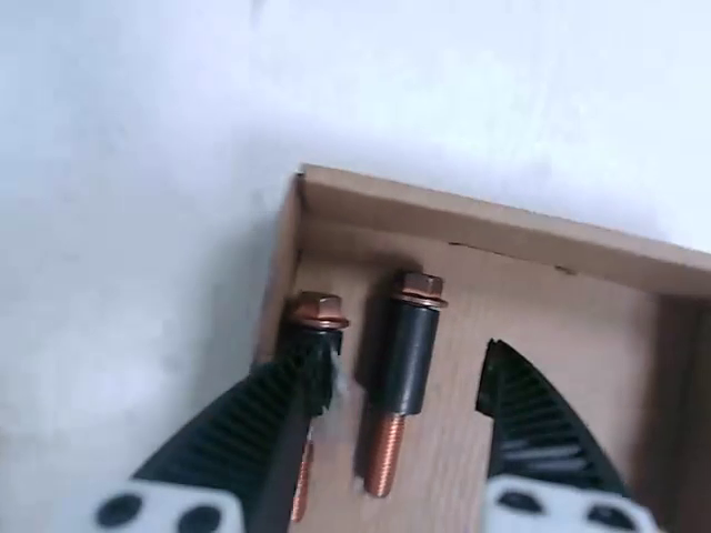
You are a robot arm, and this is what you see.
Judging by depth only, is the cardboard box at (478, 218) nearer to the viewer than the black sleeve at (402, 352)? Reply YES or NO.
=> YES.
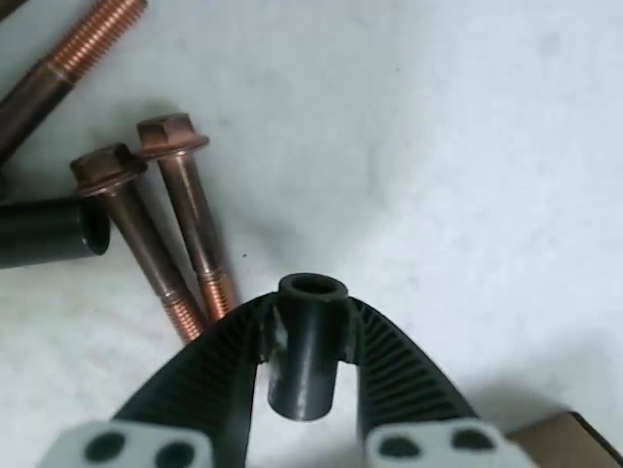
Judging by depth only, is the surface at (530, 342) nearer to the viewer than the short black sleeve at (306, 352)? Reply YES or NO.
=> NO.
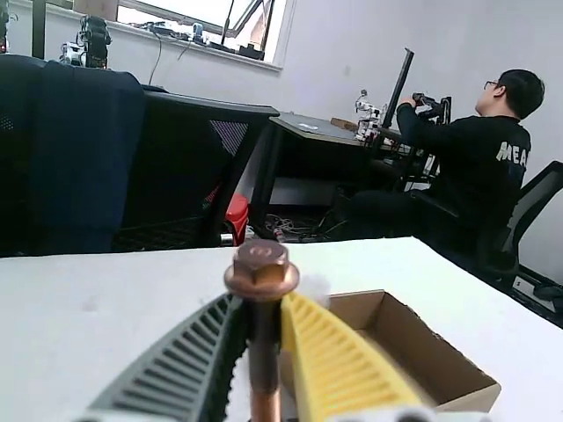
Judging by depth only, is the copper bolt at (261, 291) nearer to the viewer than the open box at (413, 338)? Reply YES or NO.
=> YES.
